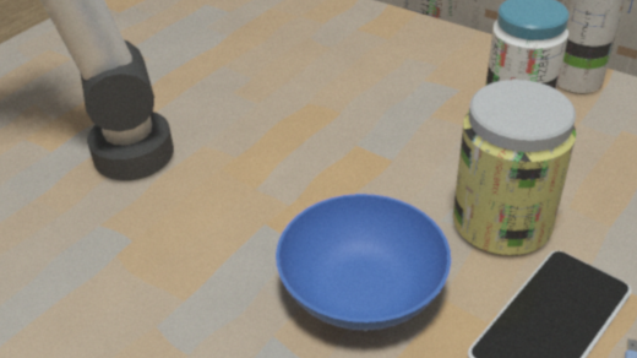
From the viewpoint of this photo, pixel [353, 55] is ninety centimetres away.
By my estimate, the phone at [549, 327] is fifty-seven centimetres from the camera.
From where the picture was taken, the bowl at [363, 260] is about sixty-four centimetres away.
The scene depth at pixel [310, 274] is sixty-two centimetres.
The straight-line distance between the phone at [549, 327] and the bowl at [363, 260] is sixteen centimetres.
For pixel [450, 151] versus pixel [537, 155], closer to the camera is pixel [537, 155].
